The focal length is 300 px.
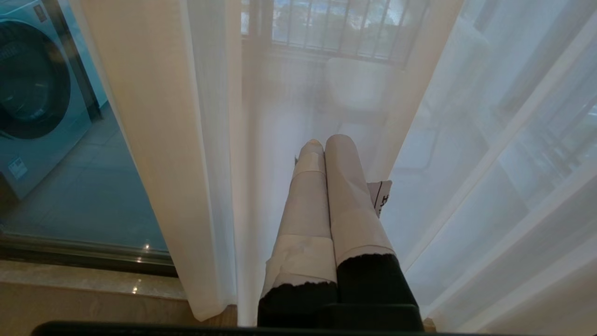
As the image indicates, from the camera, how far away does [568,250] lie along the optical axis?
768 mm

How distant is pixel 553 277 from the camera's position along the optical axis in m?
0.808

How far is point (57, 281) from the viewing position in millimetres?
1038

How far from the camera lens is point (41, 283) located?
1.024 metres

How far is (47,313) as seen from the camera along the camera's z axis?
96.8 centimetres

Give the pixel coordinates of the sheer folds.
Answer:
(489,163)
